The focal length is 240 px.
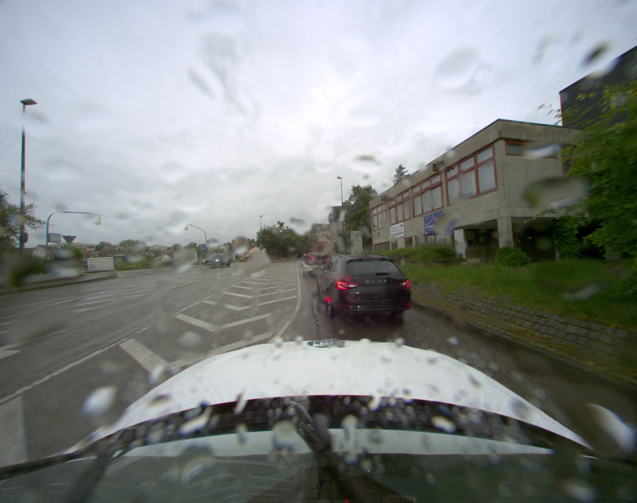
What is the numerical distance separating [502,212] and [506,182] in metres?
1.45

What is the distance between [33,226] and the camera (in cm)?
1457

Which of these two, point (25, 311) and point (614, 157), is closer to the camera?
point (614, 157)

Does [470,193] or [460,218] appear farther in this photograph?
[470,193]

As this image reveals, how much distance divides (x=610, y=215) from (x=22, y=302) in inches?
618

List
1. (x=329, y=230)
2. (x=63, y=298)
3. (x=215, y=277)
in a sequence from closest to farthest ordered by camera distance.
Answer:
1. (x=63, y=298)
2. (x=215, y=277)
3. (x=329, y=230)

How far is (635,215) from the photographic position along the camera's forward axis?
2.60m

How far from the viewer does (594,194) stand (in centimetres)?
374

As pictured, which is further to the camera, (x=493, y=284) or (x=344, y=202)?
(x=344, y=202)

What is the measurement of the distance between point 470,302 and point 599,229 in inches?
96.1

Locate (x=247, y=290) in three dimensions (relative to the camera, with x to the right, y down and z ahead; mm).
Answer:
(-3134, 1668, 9870)

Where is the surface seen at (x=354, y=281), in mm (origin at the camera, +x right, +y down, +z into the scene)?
(619, 603, 4671)

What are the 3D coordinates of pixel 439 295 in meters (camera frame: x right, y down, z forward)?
(3.15, 1.21, 6.43)

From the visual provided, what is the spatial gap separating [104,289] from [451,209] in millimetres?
19904

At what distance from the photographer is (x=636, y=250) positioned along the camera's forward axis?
9.53ft

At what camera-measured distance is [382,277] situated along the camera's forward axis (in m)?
4.58

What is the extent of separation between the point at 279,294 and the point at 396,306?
17.4 feet

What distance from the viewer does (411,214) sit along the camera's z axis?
64.6 feet

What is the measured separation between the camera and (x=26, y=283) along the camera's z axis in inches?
539

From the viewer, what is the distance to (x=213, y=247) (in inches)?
1639

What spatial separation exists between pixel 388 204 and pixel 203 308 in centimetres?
1997

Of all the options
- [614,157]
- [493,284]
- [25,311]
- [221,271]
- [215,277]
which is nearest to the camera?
[614,157]

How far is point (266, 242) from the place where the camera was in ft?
181
